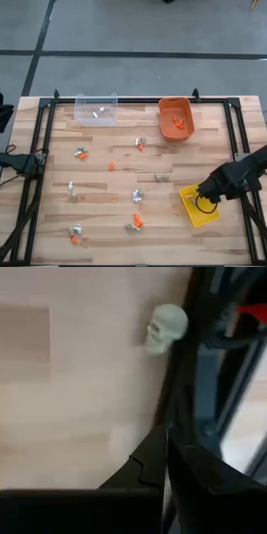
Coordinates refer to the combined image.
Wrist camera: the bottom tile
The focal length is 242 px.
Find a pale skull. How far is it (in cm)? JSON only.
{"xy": [167, 327], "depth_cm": 14.8}
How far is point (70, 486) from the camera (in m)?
0.21
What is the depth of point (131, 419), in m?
0.19
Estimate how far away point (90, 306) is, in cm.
13.4
